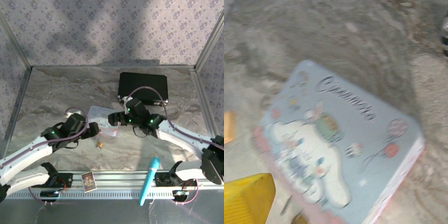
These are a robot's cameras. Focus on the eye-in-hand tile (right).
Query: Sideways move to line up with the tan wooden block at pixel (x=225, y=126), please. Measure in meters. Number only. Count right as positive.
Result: -0.269
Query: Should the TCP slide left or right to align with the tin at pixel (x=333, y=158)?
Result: left
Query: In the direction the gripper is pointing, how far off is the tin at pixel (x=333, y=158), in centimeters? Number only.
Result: 7.0
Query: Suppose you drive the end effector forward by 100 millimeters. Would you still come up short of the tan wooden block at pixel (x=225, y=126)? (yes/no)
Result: Yes.
